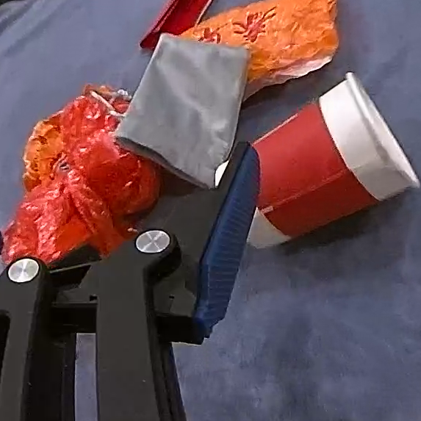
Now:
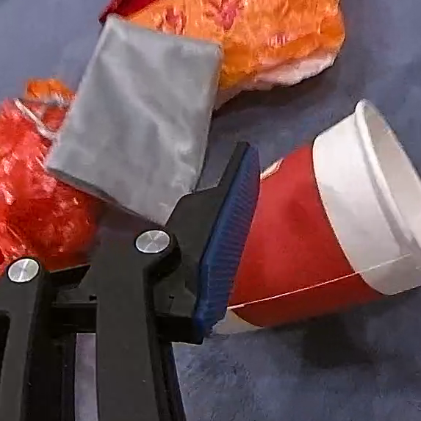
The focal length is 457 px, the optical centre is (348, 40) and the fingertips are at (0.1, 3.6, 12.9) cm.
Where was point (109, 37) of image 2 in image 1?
[162, 46]
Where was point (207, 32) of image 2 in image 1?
[238, 43]
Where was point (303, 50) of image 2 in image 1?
[309, 53]
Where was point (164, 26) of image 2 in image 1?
[203, 39]
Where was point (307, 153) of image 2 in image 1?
[315, 105]
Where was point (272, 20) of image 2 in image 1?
[285, 33]
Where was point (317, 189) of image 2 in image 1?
[322, 123]
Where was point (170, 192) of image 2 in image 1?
[208, 158]
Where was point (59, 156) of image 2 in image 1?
[125, 129]
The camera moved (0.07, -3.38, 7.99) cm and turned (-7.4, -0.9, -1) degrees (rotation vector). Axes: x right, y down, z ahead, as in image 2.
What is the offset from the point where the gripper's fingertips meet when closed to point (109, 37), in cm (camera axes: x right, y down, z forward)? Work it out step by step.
Match in image 1: (162, 46)
Lens distortion: too large to triangulate
Depth by eye ≈ 21.5 cm
Right of the camera ≈ -12.4 cm
Down from the camera ≈ -0.2 cm
Offset = (right, down, depth) − fingertips = (-12.4, -0.2, 21.5) − (0.1, 3.6, 12.9) = (-12.5, -3.8, 8.6) cm
Between the fingers? no
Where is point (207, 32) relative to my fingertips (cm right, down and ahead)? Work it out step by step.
Match in image 1: (238, 43)
Lens distortion: small
Without the rotation = (238, 43) rotated by (7.4, 0.9, 1) degrees = (245, -18)
Disparity in y = -18 − 32 = -50 px
Pixels from centre = -18 − 40 = -58 px
Depth = (focal length × move down − pixels from centre × move ahead) / disparity = (457 × (-3.38) − (-58) × 7.99) / (-50) = (-1544.66 − (-463.42)) / (-50) = -1081.24 / (-50) = 21.6 cm
Right of the camera ≈ -6.9 cm
Down from the camera ≈ -0.4 cm
Offset = (right, down, depth) − fingertips = (-6.9, -0.4, 21.6) − (0.1, 3.6, 12.9) = (-7.0, -4.0, 8.7) cm
Between the fingers? no
